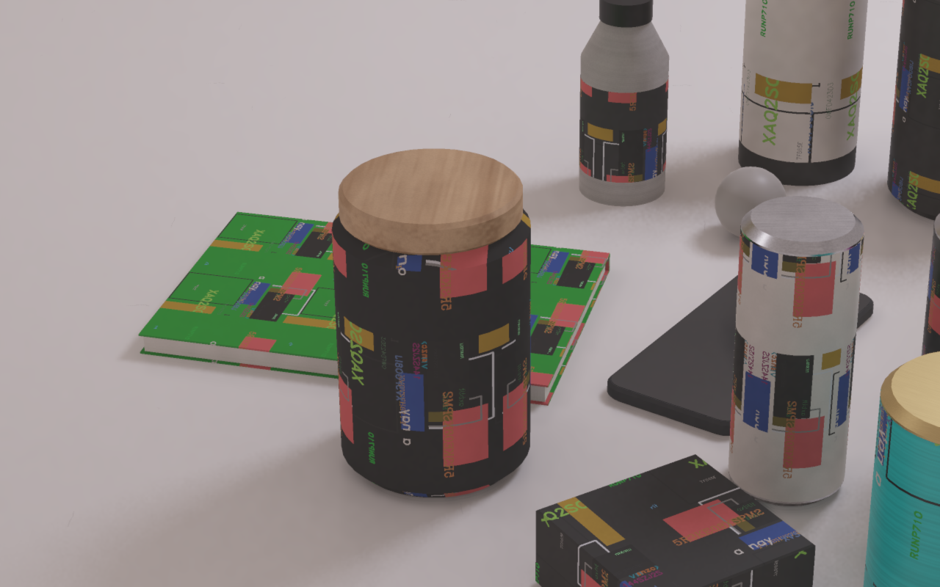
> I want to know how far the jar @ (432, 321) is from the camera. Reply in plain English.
The camera is 97.8 centimetres from the jar @ (432, 321).
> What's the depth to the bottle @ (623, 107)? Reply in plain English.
That's 126.3 centimetres.
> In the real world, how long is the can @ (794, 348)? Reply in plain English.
Around 14.0 centimetres, longest side.
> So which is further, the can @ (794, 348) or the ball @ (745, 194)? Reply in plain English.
I think the ball.
